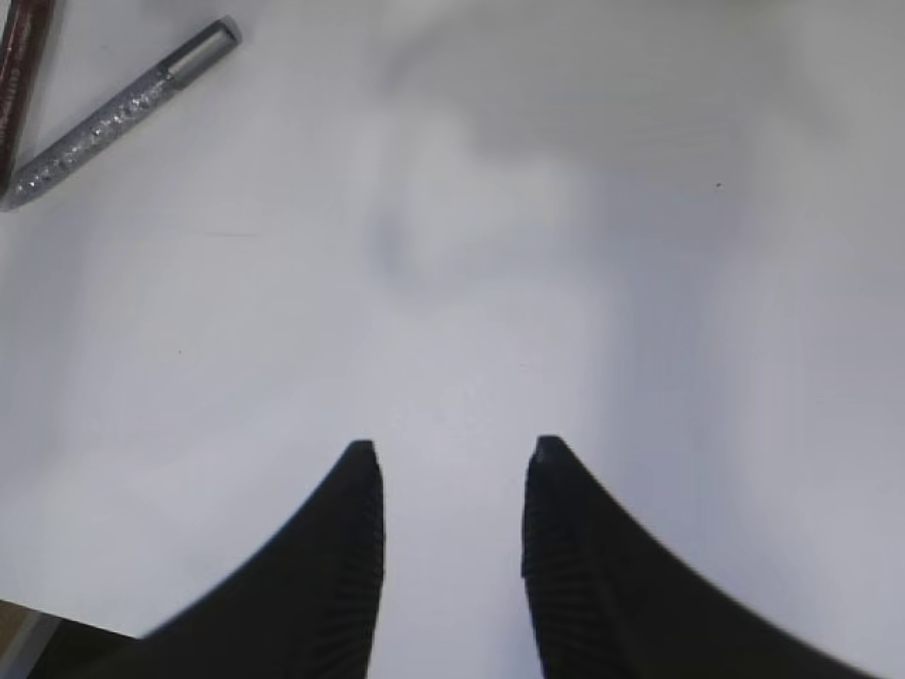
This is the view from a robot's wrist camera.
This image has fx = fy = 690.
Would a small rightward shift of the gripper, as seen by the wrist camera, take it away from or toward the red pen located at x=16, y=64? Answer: away from
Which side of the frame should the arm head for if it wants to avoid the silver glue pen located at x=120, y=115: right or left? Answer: right
